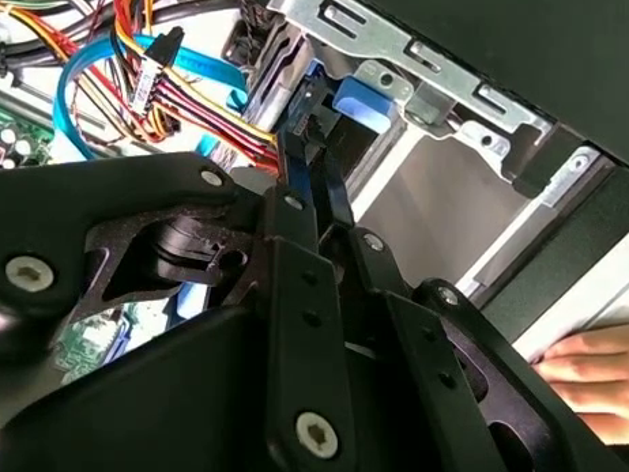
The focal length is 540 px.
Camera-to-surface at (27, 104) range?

287 millimetres

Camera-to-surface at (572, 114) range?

143 millimetres

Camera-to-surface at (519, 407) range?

104 millimetres

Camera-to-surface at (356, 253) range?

121 millimetres

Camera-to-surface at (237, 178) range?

131 millimetres

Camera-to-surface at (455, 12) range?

127 millimetres

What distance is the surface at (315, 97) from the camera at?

156 millimetres

